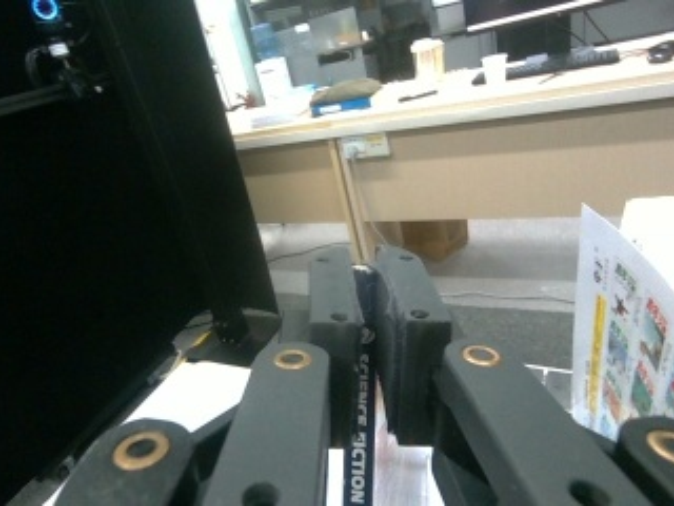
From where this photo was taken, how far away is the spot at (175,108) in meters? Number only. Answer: 1.41
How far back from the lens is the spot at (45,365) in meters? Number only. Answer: 1.27
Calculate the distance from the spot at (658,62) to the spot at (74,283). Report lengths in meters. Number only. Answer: 1.80
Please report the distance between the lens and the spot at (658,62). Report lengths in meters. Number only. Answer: 1.30
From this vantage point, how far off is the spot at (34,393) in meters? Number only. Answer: 1.24
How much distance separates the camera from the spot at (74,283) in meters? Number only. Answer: 1.35
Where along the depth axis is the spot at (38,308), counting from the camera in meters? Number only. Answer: 1.25
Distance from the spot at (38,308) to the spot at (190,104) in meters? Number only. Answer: 0.74
